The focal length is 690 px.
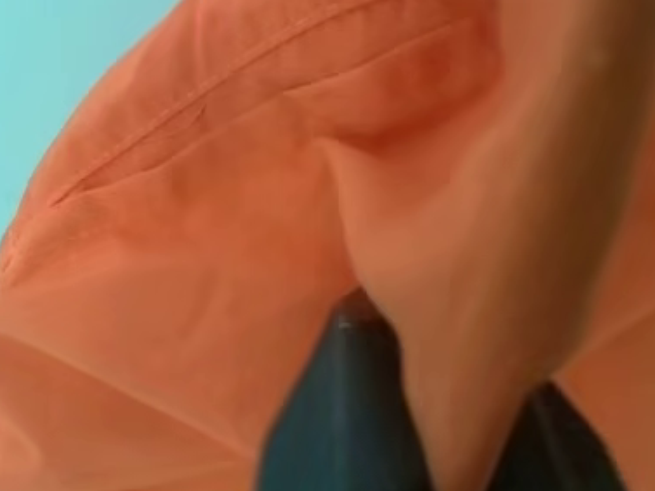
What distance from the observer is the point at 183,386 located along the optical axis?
0.338ft

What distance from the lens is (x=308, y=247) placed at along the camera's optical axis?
0.335 feet

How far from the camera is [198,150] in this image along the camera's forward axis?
10.4cm

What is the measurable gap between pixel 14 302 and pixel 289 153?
0.161 ft

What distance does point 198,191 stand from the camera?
0.346 ft

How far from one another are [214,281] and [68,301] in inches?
0.91

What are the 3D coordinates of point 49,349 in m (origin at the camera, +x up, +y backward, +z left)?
(-0.016, -0.106, 0.043)

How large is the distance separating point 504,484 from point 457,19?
6.1 cm

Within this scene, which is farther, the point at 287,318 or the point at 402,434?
the point at 287,318

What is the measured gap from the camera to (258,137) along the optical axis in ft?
0.337

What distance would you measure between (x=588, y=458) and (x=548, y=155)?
0.121 ft

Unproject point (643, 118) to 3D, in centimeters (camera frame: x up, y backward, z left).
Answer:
(1.6, -8.8, -4.1)

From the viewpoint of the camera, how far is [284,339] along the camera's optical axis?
0.102 m

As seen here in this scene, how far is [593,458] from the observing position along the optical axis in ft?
0.227

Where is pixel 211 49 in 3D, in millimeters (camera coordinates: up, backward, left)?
(28, -101, 17)

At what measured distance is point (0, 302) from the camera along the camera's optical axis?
0.109 meters

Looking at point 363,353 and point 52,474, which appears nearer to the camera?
point 363,353

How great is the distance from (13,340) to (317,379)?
58 millimetres

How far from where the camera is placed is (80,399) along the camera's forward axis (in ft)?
0.362

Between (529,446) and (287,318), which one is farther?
(287,318)

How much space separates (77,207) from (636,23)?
0.083 meters
